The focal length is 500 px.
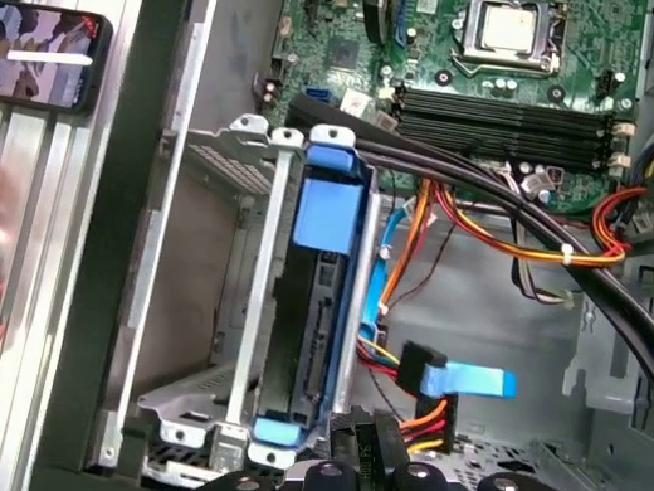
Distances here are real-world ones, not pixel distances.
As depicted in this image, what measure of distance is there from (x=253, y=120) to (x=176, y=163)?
0.034 m

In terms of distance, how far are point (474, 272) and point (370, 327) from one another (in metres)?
0.118

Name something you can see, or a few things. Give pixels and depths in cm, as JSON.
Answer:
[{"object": "disk", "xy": [316, 297], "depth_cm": 19.3}, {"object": "phone", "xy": [14, 45], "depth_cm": 38.4}]

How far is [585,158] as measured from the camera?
314 millimetres

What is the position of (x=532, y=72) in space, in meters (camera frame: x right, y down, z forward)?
(0.137, -0.115, 0.325)

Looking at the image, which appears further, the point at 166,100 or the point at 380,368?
the point at 380,368

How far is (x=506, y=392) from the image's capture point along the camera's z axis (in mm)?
157

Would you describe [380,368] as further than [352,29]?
No

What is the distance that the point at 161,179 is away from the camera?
0.621 ft

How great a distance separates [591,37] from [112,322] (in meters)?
0.339

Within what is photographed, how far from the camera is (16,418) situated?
1.206 feet

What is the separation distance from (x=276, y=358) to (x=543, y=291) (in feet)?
0.579

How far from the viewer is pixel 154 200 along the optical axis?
18.9 centimetres

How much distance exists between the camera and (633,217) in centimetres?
30.1

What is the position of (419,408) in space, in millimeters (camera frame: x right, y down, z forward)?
(36, 63, 191)

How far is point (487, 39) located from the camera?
12.99 inches

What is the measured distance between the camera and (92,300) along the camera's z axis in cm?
18.2

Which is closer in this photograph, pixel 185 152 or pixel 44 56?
pixel 185 152
